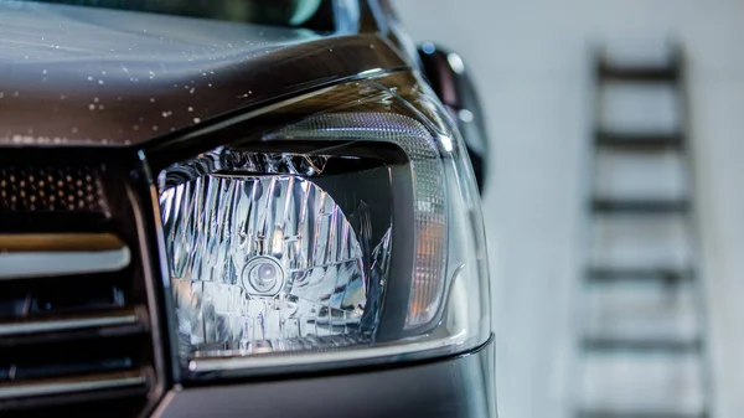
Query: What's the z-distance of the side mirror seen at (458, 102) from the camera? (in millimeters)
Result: ~2028mm
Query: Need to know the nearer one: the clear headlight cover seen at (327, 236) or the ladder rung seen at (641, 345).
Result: the clear headlight cover
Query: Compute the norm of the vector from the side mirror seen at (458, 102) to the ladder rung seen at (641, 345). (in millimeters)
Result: ~2169mm
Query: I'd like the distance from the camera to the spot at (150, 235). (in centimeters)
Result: ~139.9cm
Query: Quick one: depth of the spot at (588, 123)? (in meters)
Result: ~4.184m
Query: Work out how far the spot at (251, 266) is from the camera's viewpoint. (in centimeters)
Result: ~150.2cm
